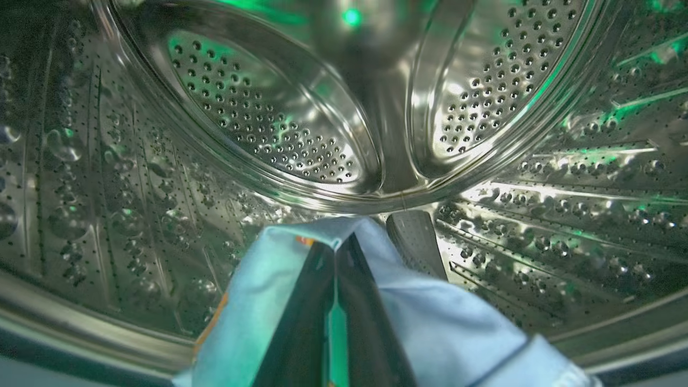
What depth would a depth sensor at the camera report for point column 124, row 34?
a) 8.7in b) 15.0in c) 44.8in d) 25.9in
a
